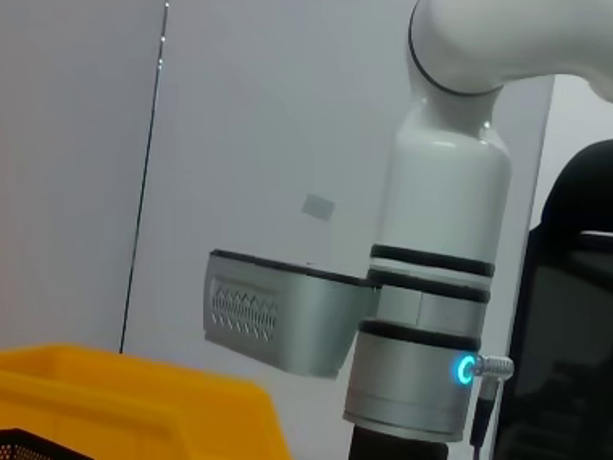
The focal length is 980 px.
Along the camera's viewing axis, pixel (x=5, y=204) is 77.7 centimetres out.
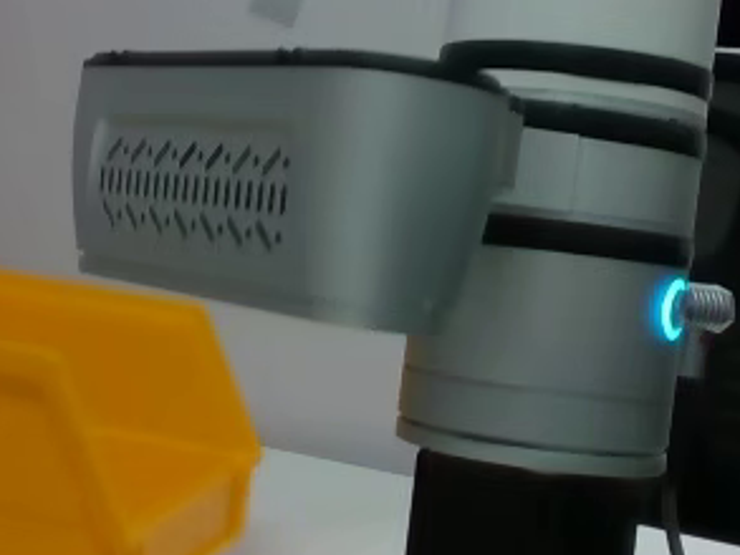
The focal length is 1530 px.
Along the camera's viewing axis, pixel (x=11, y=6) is 95.0 centimetres out.
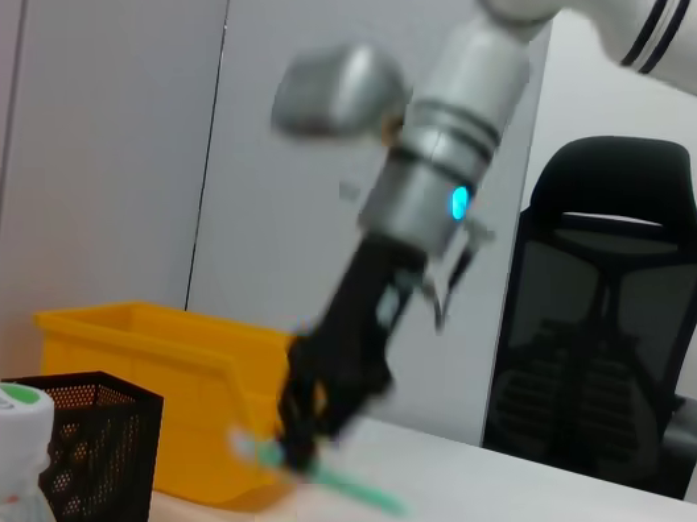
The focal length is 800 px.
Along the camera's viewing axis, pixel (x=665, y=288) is 184.8 centimetres out.
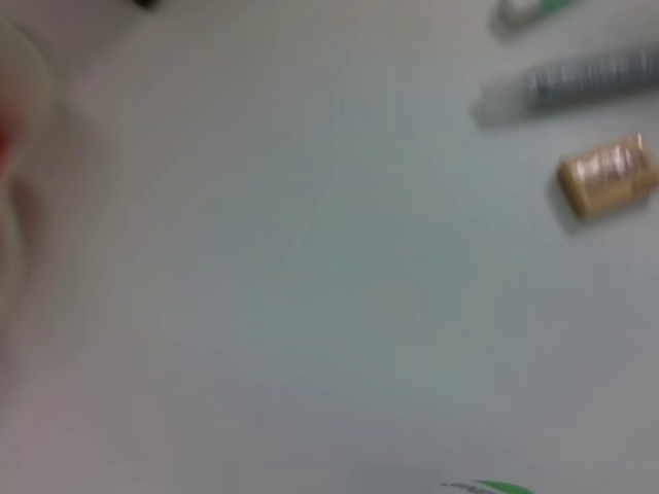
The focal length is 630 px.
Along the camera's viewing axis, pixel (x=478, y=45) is 27.1 centimetres out.
